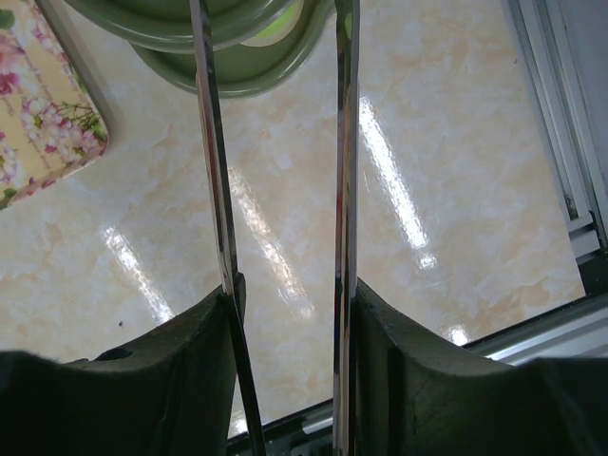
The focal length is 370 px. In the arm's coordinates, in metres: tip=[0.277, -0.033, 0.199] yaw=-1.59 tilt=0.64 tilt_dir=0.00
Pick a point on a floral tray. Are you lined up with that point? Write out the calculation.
Floral tray: at (53, 132)
Where the gripper would land, going straight down: (299, 204)
Gap right in the picture ≈ -0.208 m
Gap up in the picture ≈ 0.060 m
Picture right, in the arm's axes = (cos(yaw), sin(yaw)) = (cos(-1.59), sin(-1.59)) = (-0.019, -1.000)
Picture up, in the arm's axes = (-sin(yaw), cos(yaw)) = (1.000, -0.019)
Move = gap right * picture right + gap up * picture up = -0.208 * (-0.019, -1.000) + 0.060 * (1.000, -0.019) = (0.064, 0.207) m
New position = tip + move = (0.277, -0.033) + (0.064, 0.207) = (0.341, 0.174) m
Length of the move = sqrt(0.064^2 + 0.207^2) = 0.217 m
Lined up (within 0.02 m)? 0.217 >= 0.02, so no
